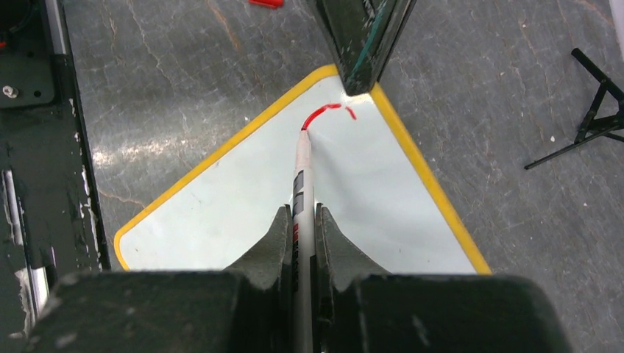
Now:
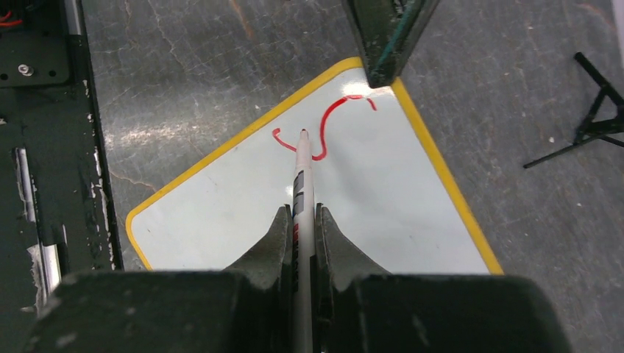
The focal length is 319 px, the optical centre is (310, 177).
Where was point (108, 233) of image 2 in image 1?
[98, 253]
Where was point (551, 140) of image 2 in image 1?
[552, 139]
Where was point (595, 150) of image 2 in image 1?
[599, 147]
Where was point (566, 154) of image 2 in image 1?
[569, 153]
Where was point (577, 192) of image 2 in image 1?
[582, 191]
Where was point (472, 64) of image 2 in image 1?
[466, 65]
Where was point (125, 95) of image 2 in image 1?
[112, 113]
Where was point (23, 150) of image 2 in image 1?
[9, 172]
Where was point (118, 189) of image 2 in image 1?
[107, 208]
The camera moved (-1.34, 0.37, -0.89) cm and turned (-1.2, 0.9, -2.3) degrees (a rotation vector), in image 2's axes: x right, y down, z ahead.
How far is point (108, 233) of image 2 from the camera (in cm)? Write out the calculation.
In image 1: (98, 253)
Lens distortion: small
With the camera's turn undone = (98, 253) rotated by (1.2, -0.9, 2.3) degrees = (89, 238)
Shift in x = 89 − 108 = -19 px
Pixels from centre = 89 − 310 = -221 px
Depth = (focal length × move right − pixels from centre × move ahead) / shift = (319 × (-1.34) − (-221) × (-0.89)) / (-19) = (-427.46 − 196.69) / (-19) = -624.15 / (-19) = 32.9 cm
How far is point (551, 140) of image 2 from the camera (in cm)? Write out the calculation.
In image 1: (552, 139)
Lens distortion: small
With the camera's turn undone = (552, 139) rotated by (1.2, -0.9, 2.3) degrees = (546, 142)
Shift in x = 546 − 551 = -5 px, too small to triangulate
Depth by eye ≈ 43.3 cm
